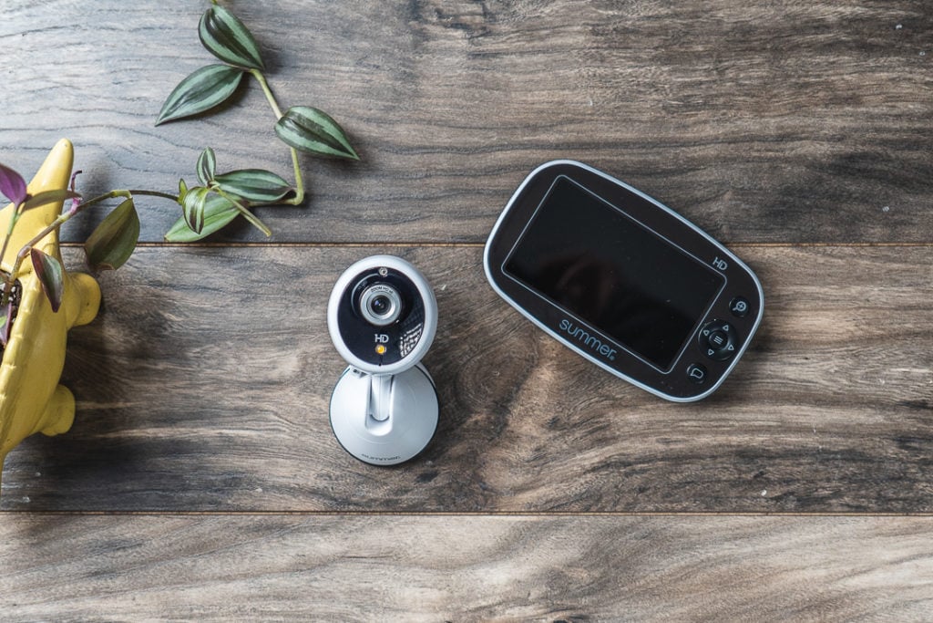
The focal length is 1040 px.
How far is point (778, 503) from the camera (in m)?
0.62
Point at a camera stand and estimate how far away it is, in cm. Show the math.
Pixel: (384, 414)
Edge pixels: (331, 420), (436, 410)
Size in the image = sqrt((436 - 331)^2 + (420 - 410)^2) = 105 px
True size ≈ 6.1 cm
Depth = focal length * true size / size in the image = 1040 * 6.1 / 105 = 60.4 cm
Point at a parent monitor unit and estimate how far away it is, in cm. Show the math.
Pixel: (624, 280)
Edge pixels: (507, 207), (742, 353)
Size in the image = sqrt((742 - 507)^2 + (353 - 207)^2) = 277 px
True size ≈ 16.2 cm
Depth = focal length * true size / size in the image = 1040 * 16.2 / 277 = 60.8 cm
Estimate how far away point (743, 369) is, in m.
0.62
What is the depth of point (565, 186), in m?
0.61
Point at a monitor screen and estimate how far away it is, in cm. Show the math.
Pixel: (613, 273)
Edge pixels: (531, 221), (695, 325)
Size in the image = sqrt((695 - 531)^2 + (325 - 221)^2) = 194 px
True size ≈ 11.4 cm
Depth = focal length * true size / size in the image = 1040 * 11.4 / 194 = 61.1 cm
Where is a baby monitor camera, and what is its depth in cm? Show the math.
Pixel: (384, 359)
Edge pixels: (382, 255), (385, 464)
Size in the image = sqrt((385 - 382)^2 + (464 - 255)^2) = 209 px
True size ≈ 10.9 cm
Depth = focal length * true size / size in the image = 1040 * 10.9 / 209 = 54.2 cm
